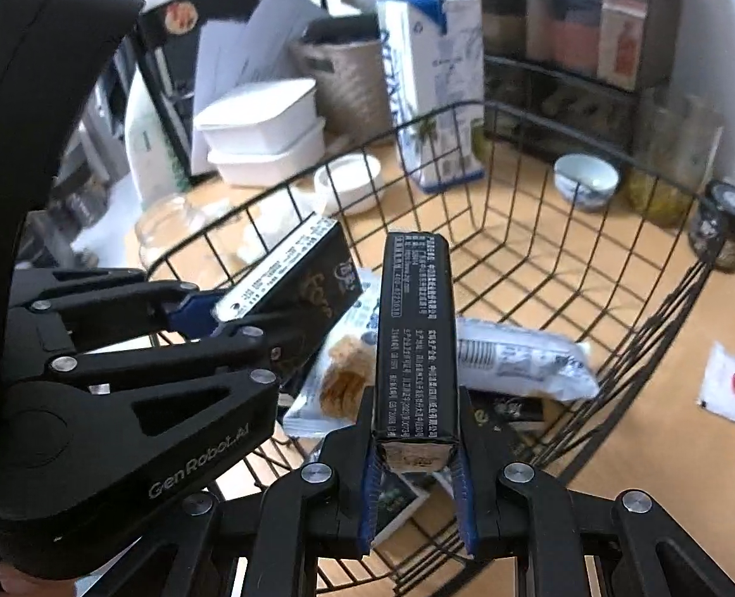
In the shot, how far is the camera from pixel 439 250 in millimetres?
111

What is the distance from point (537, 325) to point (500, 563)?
16.9cm

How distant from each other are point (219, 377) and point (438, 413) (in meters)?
0.056

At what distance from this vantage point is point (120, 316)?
4.76 inches

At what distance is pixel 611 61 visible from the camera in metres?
0.258

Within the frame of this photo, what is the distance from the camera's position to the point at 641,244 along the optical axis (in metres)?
0.296

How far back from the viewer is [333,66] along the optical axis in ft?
1.341

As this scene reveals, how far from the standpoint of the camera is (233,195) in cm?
46.8

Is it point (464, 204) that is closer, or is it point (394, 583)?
point (394, 583)

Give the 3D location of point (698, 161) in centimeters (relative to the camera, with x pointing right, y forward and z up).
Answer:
(30.0, 24.6, 12.9)

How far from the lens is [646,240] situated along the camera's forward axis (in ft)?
0.978

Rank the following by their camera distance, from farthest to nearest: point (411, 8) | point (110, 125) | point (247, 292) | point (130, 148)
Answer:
point (110, 125) > point (130, 148) > point (411, 8) > point (247, 292)

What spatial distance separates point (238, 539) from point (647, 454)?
0.239 m

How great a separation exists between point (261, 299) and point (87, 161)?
122.79 inches

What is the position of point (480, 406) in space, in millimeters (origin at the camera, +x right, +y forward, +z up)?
(61, 202, -59)

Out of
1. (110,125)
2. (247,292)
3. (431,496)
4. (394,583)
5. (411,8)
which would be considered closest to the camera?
(247,292)

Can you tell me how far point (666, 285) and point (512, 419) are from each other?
19.9cm

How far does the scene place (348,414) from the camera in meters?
0.187

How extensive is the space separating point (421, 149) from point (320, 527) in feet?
1.147

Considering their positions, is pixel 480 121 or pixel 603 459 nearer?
pixel 603 459

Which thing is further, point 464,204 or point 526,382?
point 464,204

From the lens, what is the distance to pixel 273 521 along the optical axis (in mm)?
63

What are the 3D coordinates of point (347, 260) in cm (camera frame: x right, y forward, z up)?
(-0.9, 17.1, 1.7)
